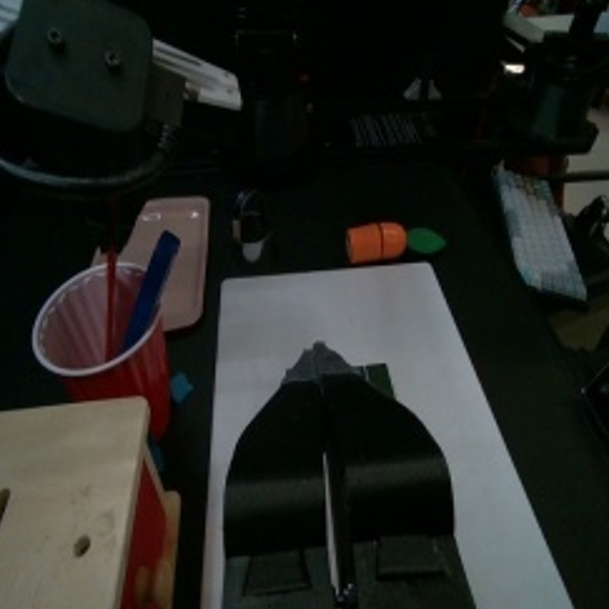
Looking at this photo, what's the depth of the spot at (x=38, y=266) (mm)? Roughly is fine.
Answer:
540 mm
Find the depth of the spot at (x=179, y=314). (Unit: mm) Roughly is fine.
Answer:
475 mm
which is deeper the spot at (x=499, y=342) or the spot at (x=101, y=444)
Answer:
the spot at (x=499, y=342)
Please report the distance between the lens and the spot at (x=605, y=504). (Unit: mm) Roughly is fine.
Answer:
335 mm
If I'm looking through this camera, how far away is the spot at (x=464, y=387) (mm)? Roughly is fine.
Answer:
410 mm
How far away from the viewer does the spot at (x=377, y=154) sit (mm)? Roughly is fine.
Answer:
708 mm
